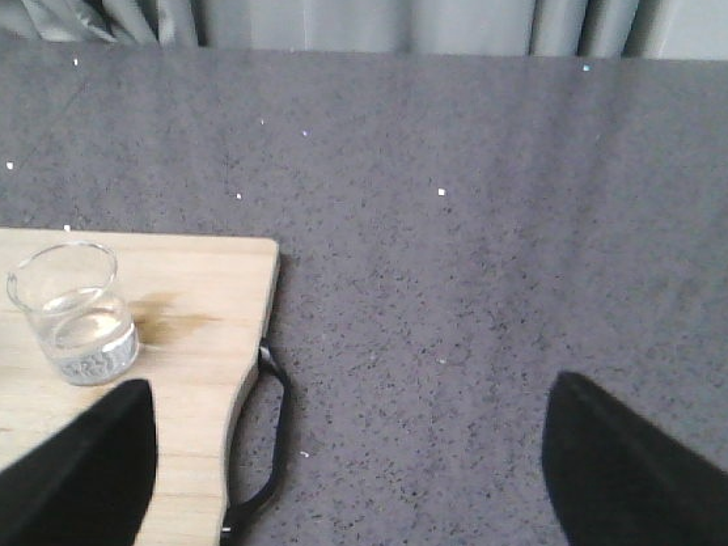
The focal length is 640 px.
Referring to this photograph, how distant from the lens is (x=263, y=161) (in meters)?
0.513

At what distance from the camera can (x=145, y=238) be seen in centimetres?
41.7

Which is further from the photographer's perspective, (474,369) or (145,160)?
(145,160)

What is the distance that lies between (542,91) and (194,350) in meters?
0.425

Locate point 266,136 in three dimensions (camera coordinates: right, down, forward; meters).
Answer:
(-0.083, -0.116, 0.541)

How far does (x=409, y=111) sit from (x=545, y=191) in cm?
15.4

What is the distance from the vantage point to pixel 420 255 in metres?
0.435

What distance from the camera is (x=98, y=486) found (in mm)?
90

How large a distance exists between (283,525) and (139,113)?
0.402 m

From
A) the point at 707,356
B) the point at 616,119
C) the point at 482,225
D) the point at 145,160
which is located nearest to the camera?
the point at 707,356

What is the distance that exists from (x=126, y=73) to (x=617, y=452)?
62.9cm

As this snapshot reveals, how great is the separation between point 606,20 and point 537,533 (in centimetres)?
53.7

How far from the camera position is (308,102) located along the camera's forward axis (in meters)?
0.583

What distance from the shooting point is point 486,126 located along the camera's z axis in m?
0.560

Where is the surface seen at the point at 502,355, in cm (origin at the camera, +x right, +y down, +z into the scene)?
(8.0, 4.8, 37.5)

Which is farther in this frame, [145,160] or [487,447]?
[145,160]

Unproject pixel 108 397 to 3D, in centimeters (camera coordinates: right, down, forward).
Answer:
(-4.1, 2.0, 10.5)

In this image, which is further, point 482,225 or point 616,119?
point 616,119

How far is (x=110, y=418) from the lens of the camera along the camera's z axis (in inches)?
3.80

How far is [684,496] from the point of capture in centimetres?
7.7

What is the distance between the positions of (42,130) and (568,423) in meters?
0.549

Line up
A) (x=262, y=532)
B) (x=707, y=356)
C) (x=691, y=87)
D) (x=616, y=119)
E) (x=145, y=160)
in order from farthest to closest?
(x=691, y=87), (x=616, y=119), (x=145, y=160), (x=707, y=356), (x=262, y=532)

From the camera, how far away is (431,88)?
0.608m
